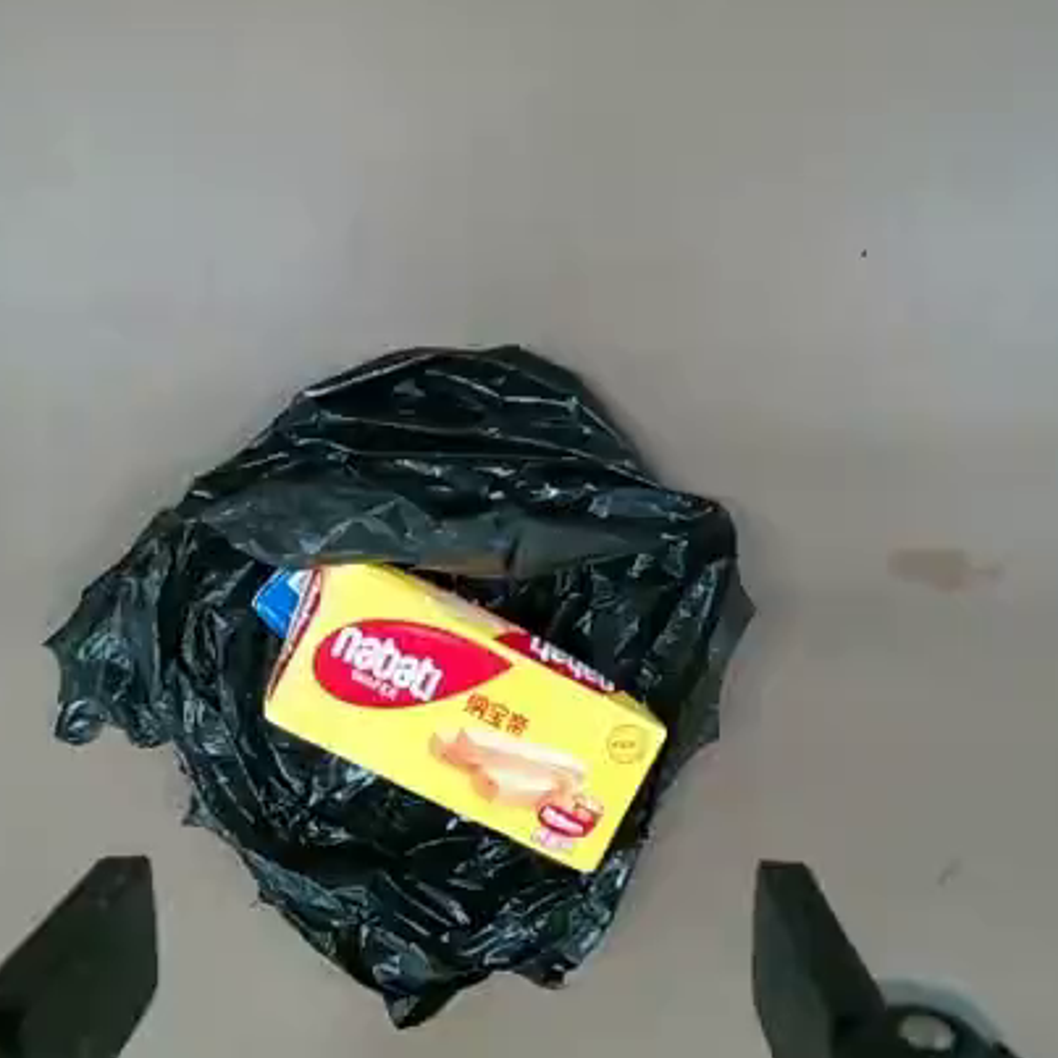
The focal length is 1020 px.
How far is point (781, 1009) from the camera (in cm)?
13.1
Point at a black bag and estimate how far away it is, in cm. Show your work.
Position in the image: (476, 468)
Opposite edges: (252, 872), (621, 435)
Size in the image = sqrt((621 - 252)**2 + (872 - 435)**2) = 572 px
Physical size ~ 33.4 cm
Depth = focal length * physical size / size in the image = 1020 * 33.4 / 572 = 59.6 cm
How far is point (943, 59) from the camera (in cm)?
56.2
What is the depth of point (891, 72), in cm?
56.4
